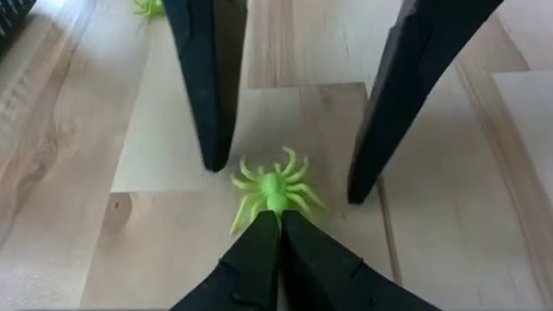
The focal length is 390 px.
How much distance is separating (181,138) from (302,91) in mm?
46

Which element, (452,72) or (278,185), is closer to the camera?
(278,185)

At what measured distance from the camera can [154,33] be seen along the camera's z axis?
0.166 meters

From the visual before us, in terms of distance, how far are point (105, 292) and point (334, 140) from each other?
3.26 inches

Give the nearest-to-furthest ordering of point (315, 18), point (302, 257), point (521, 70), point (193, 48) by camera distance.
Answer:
point (302, 257), point (193, 48), point (521, 70), point (315, 18)

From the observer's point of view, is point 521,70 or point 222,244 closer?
point 222,244

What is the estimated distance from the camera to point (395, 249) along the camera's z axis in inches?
4.16

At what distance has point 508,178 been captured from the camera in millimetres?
116

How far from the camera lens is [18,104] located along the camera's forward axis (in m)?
0.148

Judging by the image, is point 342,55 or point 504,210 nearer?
point 504,210

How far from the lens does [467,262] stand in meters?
0.103

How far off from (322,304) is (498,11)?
143mm

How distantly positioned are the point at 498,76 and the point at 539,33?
0.028 meters

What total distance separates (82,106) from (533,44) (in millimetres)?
168

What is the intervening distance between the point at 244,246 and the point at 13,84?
0.137m

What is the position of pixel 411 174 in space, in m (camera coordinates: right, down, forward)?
(0.040, 0.006, 0.118)

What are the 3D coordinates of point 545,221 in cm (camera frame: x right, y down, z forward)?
(7.1, 1.8, 10.8)

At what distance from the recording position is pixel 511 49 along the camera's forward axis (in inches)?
5.68

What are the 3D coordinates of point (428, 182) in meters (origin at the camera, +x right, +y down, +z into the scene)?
(0.044, 0.008, 0.116)

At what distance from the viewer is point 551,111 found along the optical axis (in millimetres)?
128

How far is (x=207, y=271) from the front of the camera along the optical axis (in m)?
0.105

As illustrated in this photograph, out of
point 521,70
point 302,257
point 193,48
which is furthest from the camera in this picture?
point 521,70

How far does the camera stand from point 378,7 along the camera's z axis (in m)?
0.163
